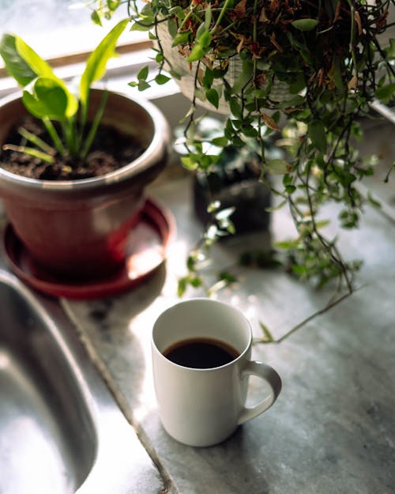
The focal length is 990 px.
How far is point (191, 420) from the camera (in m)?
0.878
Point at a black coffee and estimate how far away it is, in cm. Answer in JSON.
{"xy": [201, 353], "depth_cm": 90.2}
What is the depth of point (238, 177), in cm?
111.2
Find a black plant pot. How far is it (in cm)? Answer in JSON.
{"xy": [235, 191], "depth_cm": 109.4}
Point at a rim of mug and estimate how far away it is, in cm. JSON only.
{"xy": [209, 367], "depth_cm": 88.9}
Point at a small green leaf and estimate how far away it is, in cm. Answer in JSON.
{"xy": [99, 62], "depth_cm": 95.2}
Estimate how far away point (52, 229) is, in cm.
99.0
